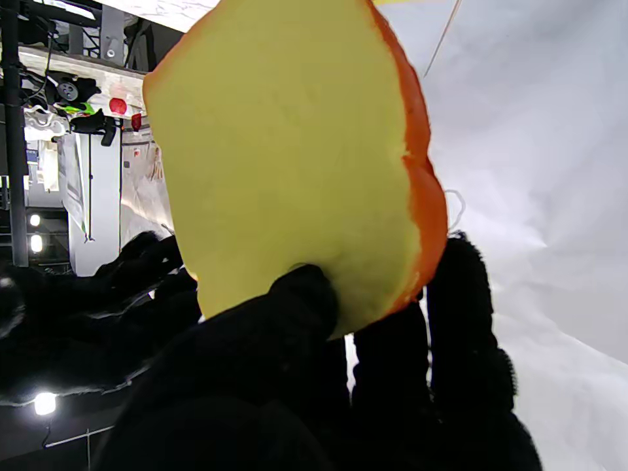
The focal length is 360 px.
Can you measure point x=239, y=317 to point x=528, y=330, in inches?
27.5 inches
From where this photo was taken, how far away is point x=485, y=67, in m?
0.662 metres
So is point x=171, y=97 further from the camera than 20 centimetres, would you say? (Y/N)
N
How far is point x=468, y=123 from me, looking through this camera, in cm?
68.6 centimetres
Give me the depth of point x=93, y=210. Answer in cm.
318.6 centimetres
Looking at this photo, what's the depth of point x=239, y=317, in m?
0.074 metres
